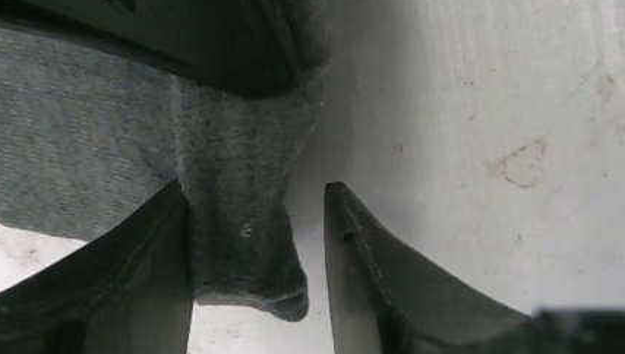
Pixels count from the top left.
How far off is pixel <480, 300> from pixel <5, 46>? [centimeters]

13.1 cm

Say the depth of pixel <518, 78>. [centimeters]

13.8 cm

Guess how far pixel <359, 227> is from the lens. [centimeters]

11.0 cm

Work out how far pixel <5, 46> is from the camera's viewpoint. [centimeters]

15.3 cm

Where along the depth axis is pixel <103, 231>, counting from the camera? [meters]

0.172 m

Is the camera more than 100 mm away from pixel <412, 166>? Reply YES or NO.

YES

